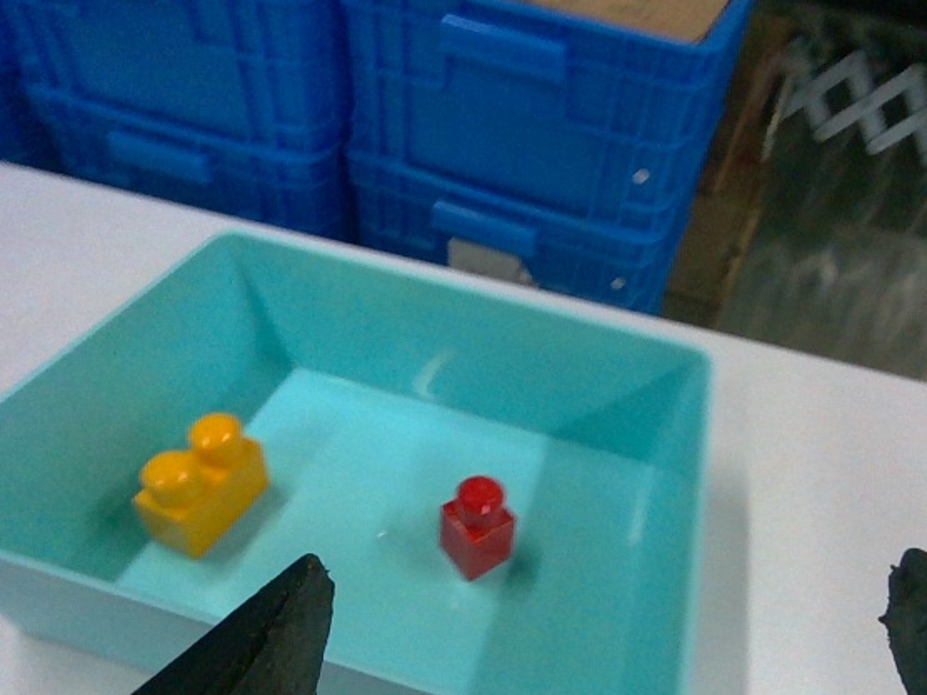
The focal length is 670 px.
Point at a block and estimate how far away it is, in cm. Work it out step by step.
Pixel: (197, 489)
Endpoints: (151, 533), (247, 437)
Span in pixels = √((247 − 151)² + (533 − 437)²) = 136 px
Physical span ≈ 6.8 cm
Depth = focal length × physical span ÷ span in pixels = 670 × 6.8 ÷ 136 = 33.5 cm
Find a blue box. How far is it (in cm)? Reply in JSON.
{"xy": [561, 112], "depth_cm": 55.0}
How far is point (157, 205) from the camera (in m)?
0.61
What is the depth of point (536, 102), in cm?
55.0
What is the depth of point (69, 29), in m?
0.59
